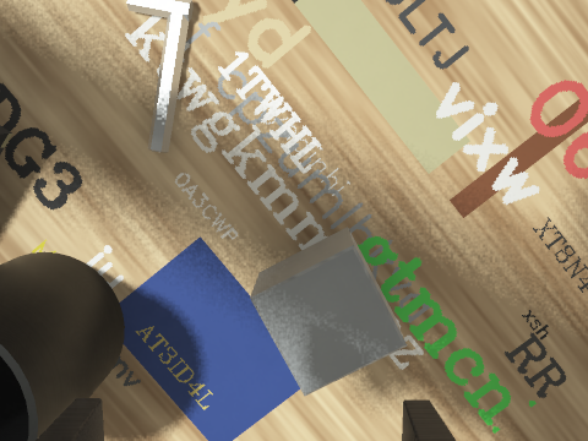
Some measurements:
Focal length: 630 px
[INFO] the mug at (x=28, y=327) z-depth: 22.2cm
[INFO] the cube at (x=326, y=312) distance from viewpoint: 24.9cm
[INFO] straight-line distance the mug at (x=28, y=327) to the cube at (x=326, y=312): 11.1cm
[INFO] line length pixel (x=425, y=26) to the hex key at (x=168, y=64): 11.5cm
[INFO] the hex key at (x=168, y=64) depth estimate: 27.4cm
[INFO] pixel (x=565, y=341) depth (from camera): 29.6cm
[INFO] pixel (x=87, y=190) range from camera: 29.2cm
